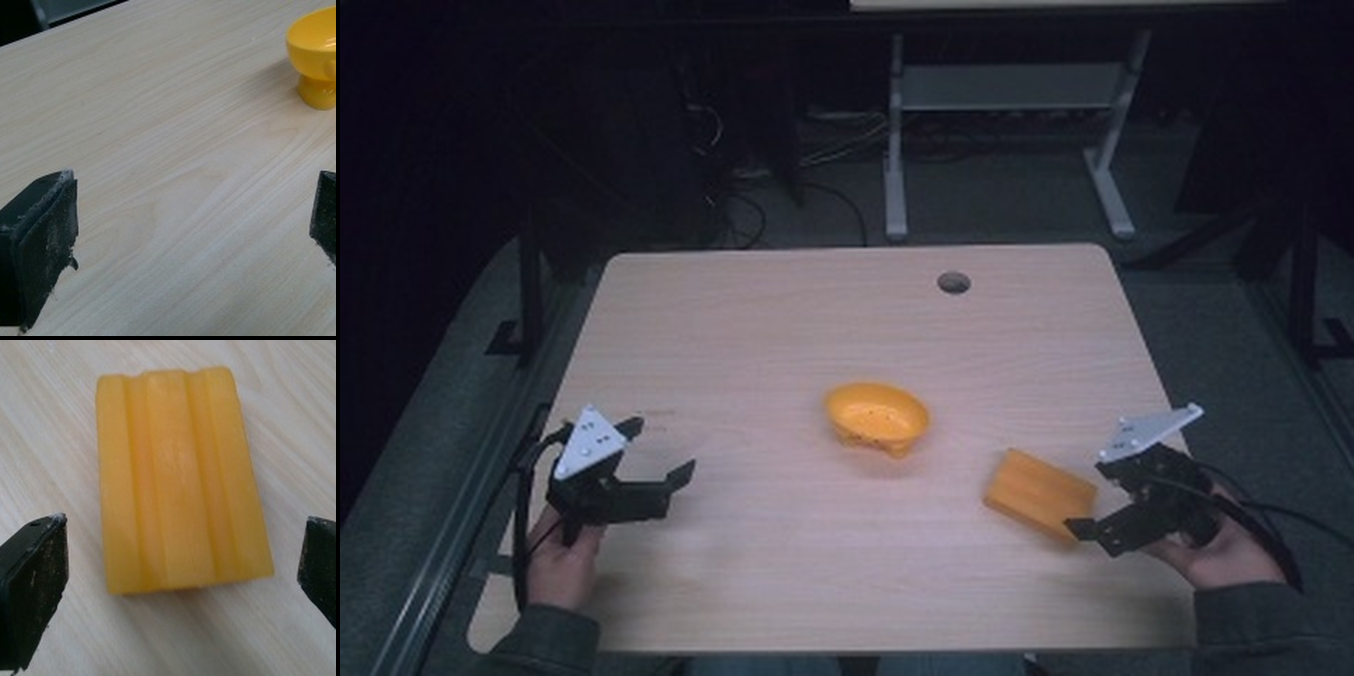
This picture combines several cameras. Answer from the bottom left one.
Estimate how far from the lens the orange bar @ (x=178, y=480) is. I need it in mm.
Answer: 137
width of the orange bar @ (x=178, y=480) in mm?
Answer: 69
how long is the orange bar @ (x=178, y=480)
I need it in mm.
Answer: 105
